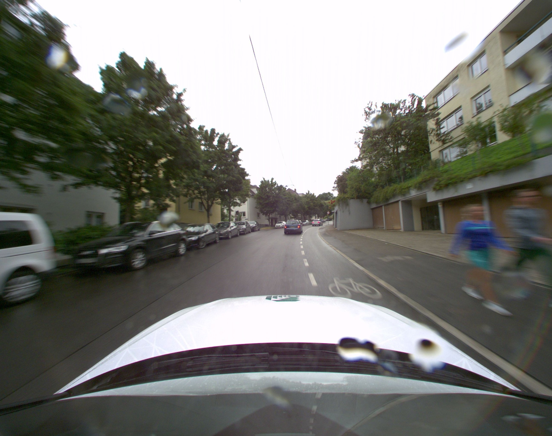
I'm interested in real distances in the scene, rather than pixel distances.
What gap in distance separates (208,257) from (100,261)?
3.31m

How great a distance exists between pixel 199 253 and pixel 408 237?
11.5 m

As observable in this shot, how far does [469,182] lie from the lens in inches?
416

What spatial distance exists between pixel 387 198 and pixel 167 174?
58.5ft

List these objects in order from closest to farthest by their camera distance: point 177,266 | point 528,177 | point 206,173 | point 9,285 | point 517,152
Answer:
point 9,285 → point 177,266 → point 528,177 → point 517,152 → point 206,173

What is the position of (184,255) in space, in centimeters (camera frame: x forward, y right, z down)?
(927, -427, 172)

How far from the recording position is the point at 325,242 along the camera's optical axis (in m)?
12.5

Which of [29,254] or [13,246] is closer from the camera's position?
[13,246]

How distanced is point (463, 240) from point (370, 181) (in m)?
24.5

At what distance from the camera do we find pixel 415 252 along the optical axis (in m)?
7.79

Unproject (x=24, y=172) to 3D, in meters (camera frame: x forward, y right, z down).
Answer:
(6.52, -8.05, -1.37)

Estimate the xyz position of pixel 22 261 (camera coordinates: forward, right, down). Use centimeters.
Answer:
(409, -509, 88)

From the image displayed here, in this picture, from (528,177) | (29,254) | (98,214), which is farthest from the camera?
(98,214)

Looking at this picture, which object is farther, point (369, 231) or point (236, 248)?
point (369, 231)

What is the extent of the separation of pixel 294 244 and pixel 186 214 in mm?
14422

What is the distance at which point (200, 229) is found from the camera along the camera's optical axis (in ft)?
47.1

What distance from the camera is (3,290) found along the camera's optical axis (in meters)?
3.90

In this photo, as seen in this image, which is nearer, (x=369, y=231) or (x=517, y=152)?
(x=517, y=152)

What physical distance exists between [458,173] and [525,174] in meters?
3.10

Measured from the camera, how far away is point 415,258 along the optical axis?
6602mm

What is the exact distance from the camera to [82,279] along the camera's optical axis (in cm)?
580

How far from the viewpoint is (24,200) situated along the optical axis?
9.06 meters

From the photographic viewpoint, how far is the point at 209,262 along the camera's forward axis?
7.27 meters
